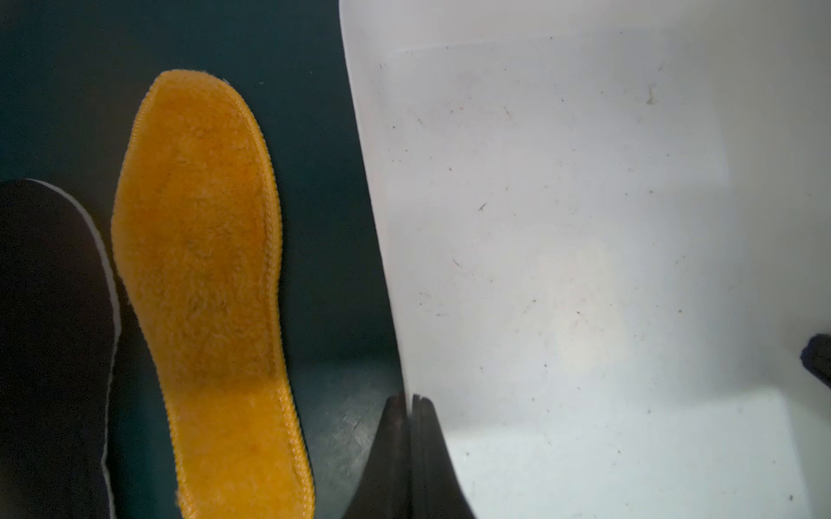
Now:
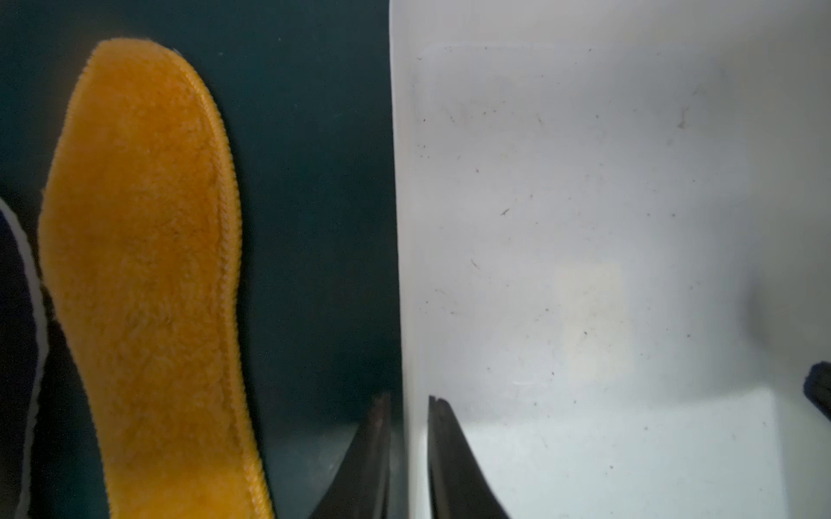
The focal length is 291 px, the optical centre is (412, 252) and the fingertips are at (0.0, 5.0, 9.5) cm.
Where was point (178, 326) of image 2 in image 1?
[232, 309]
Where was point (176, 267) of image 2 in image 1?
[229, 261]
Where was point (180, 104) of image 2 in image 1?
[231, 127]
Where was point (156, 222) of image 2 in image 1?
[212, 224]
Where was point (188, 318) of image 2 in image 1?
[240, 303]
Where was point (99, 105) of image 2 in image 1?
[163, 126]
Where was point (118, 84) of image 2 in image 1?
[179, 109]
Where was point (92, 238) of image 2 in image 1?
[159, 237]
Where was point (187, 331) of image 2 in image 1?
[239, 313]
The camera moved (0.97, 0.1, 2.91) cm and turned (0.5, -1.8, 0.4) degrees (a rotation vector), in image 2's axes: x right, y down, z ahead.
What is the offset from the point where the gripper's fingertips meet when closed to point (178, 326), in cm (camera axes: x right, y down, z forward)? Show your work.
In image 1: (232, 309)
Lens distortion: small
Corrected for the turn = (232, 309) rotated by (-0.5, 1.8, -0.4) degrees = (245, 312)
Shift in x = 245 − 178 = 67 px
Pixels from centre = 245 − 412 = -167 px
Depth = (focal length × move right − pixels from centre × move ahead) / shift = (291 × 0.97 − (-167) × 2.91) / 67 = (282.27 − (-485.97)) / 67 = 768.24 / 67 = 11.5 cm
Right of the camera ≈ -9.3 cm
Down from the camera ≈ 2.7 cm
From the fingertips = (right, down, depth) − fingertips = (-9.3, 2.7, 11.5) − (0.0, 5.0, 9.5) = (-9.3, -2.3, 2.0) cm
Between the fingers? no
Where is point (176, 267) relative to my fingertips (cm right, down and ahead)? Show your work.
In image 1: (229, 261)
Lens distortion: small
Corrected for the turn = (229, 261) rotated by (-0.5, 1.8, -0.4) degrees = (242, 265)
Shift in x = 242 − 176 = 66 px
Pixels from centre = 242 − 412 = -170 px
Depth = (focal length × move right − pixels from centre × move ahead) / shift = (291 × 0.97 − (-170) × 2.91) / 66 = (282.27 − (-494.7)) / 66 = 776.97 / 66 = 11.8 cm
Right of the camera = (x − centre x) × depth / focal length = (176 − 412) × 11.8 / 291 = -9.6 cm
Down from the camera = (y − centre y) × depth / focal length = (267 − 252) × 11.8 / 291 = 0.6 cm
From the fingertips = (right, down, depth) − fingertips = (-9.6, 0.6, 11.8) − (0.0, 5.0, 9.5) = (-9.6, -4.4, 2.3) cm
Between the fingers? no
